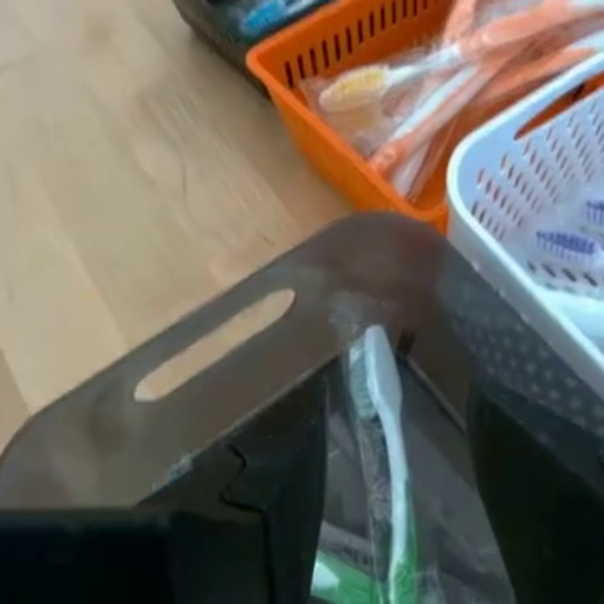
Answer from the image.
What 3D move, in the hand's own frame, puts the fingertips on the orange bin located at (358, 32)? left by 0.4 centimetres, up by 8.6 centimetres and forward by 18.3 centimetres
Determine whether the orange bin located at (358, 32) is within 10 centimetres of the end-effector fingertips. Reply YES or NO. NO
